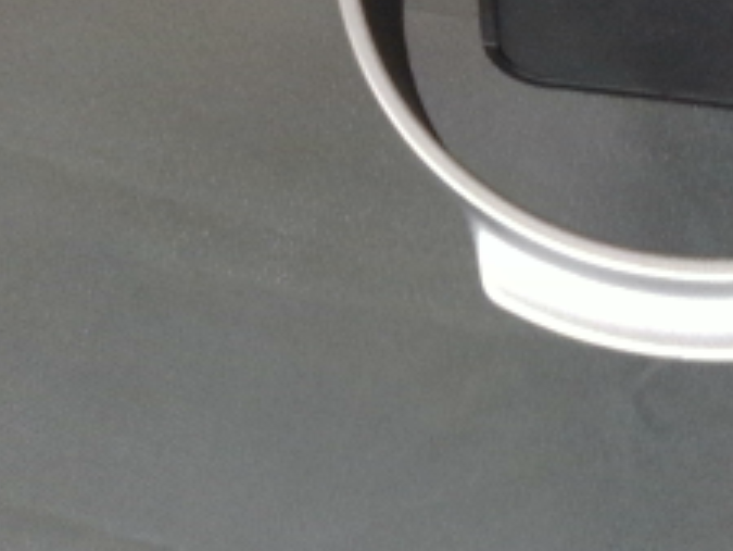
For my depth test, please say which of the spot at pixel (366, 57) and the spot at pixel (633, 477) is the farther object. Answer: The spot at pixel (633, 477)
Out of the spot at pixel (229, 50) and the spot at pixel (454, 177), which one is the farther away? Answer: The spot at pixel (229, 50)
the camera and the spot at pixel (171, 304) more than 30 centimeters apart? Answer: Yes
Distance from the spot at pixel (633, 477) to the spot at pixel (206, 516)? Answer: 15.6 centimeters
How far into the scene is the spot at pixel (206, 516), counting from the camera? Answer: 37.0 centimeters
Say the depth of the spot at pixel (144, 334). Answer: 40.4 centimeters
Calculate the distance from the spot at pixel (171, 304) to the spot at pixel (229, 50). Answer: 12.9 centimeters
